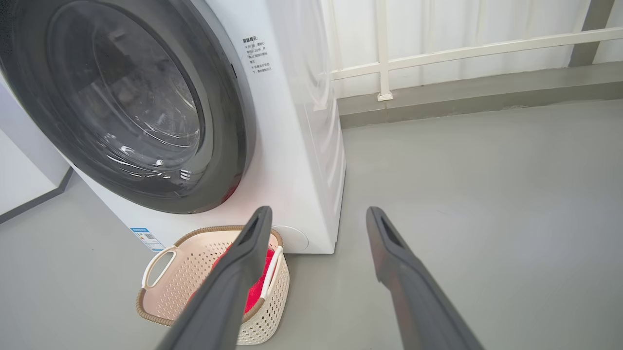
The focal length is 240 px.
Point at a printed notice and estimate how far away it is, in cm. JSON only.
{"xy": [141, 232], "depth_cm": 70.9}
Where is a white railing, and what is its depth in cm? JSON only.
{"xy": [541, 40], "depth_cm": 95.1}
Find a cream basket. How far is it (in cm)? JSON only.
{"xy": [200, 247], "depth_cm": 62.7}
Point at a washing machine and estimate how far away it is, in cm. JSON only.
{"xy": [228, 59], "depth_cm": 32.7}
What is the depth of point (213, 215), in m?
0.594
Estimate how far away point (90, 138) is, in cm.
49.9
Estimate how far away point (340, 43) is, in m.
1.133
